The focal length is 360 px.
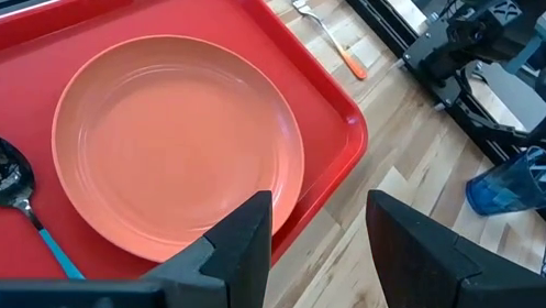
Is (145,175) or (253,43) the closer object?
(145,175)

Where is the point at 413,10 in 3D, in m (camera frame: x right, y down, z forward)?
(0.295, -0.301, 0.722)

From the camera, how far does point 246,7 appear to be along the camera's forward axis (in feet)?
1.690

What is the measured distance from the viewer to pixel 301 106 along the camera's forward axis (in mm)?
493

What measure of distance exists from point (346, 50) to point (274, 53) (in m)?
0.146

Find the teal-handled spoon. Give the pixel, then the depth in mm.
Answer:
(3, 180), 298 mm

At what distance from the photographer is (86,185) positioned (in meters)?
0.321

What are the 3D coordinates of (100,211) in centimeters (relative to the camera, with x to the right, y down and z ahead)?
(-14.8, 5.0, 31.5)

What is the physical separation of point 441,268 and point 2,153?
345mm

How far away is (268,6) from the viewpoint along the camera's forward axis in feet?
1.782

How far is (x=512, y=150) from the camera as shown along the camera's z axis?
0.629 meters

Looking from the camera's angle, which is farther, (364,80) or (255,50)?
(364,80)

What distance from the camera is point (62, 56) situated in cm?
37.6

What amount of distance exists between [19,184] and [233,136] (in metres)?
0.206

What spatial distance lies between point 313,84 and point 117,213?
0.316 m

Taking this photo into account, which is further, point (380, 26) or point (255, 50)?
point (380, 26)

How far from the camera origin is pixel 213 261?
64 mm

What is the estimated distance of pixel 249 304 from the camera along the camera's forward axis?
7.5cm
